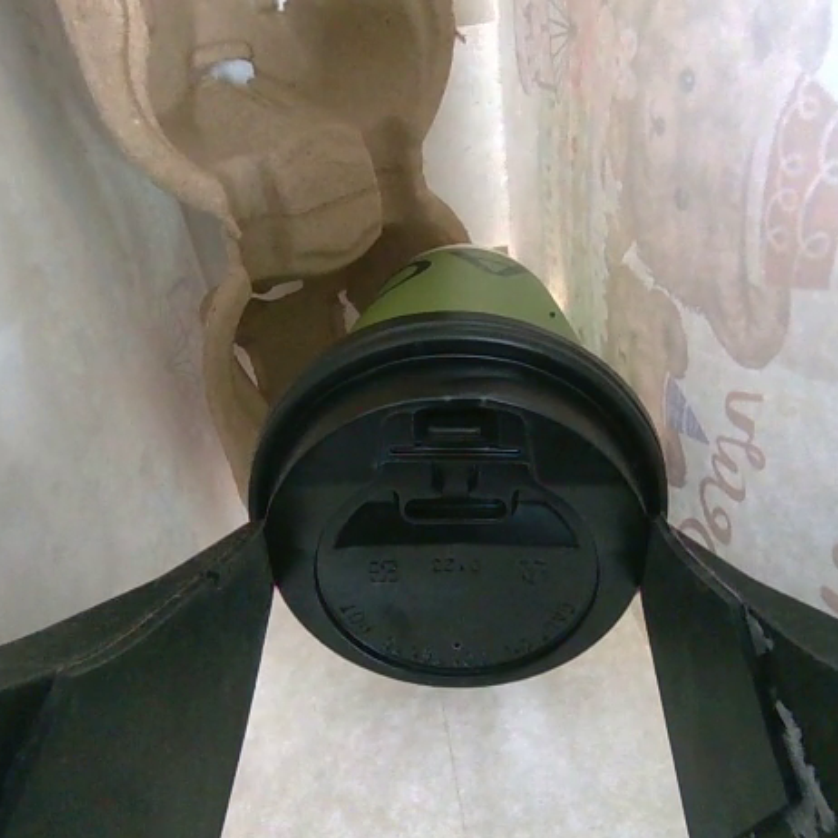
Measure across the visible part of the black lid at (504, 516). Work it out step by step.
Physical size ≈ 7.7 cm
Edge pixels: (266, 430), (641, 566)
Apparent size = √((641 - 266)² + (566 - 430)²) = 399 px
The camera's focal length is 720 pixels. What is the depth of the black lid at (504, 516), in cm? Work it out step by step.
Distance = focal length · physical size / apparent size = 720 · 7.7 / 399 = 13.9 cm
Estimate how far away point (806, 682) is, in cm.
7.6
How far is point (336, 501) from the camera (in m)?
0.131
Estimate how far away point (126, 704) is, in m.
0.080
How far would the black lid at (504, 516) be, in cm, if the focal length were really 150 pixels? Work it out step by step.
Distance = focal length · physical size / apparent size = 150 · 7.7 / 399 = 2.9 cm
